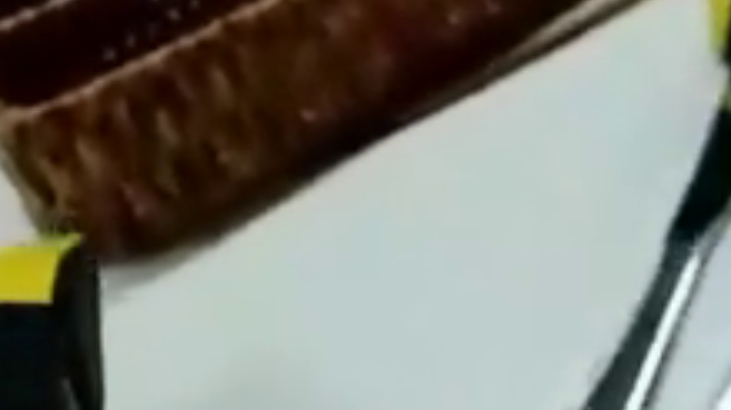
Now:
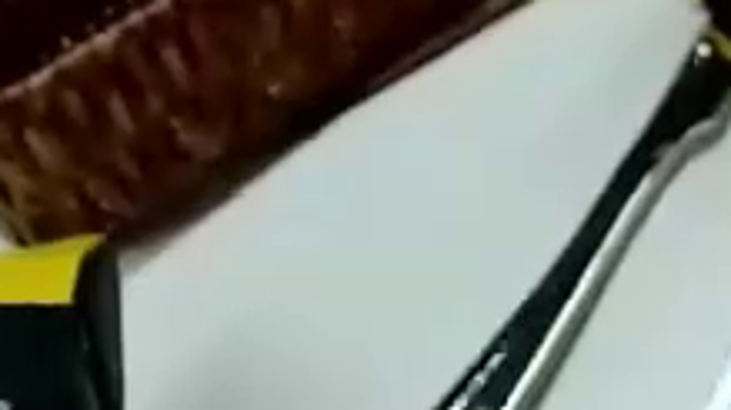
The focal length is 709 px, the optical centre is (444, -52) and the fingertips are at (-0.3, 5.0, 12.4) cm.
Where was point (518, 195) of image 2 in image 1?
[544, 243]
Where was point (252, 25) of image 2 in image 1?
[292, 53]
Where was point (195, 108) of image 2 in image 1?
[234, 128]
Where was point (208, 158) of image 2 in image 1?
[242, 177]
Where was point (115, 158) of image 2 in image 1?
[158, 170]
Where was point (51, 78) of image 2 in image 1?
[103, 90]
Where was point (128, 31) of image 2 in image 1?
[178, 52]
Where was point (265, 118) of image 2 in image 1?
[297, 142]
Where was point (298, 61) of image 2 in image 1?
[331, 91]
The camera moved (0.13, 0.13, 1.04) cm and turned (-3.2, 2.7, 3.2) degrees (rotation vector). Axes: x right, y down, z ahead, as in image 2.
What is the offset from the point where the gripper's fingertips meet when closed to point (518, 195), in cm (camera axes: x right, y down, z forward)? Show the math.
In image 1: (544, 243)
Lens distortion: too large to triangulate
Depth ≈ 15.7 cm
Right of the camera ≈ 1.7 cm
Down from the camera ≈ 5.7 cm
Offset = (right, down, depth) − fingertips = (1.7, 5.7, 15.7) − (-0.3, 5.0, 12.4) = (2.0, 0.7, 3.3) cm
Between the fingers? no
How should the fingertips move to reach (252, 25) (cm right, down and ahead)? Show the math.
In image 1: (292, 53)
Lens distortion: too large to triangulate
Depth ≈ 18.1 cm
Right of the camera ≈ -5.1 cm
Down from the camera ≈ 2.0 cm
Offset = (right, down, depth) − fingertips = (-5.1, 2.0, 18.1) − (-0.3, 5.0, 12.4) = (-4.8, -3.0, 5.7) cm
Between the fingers? no
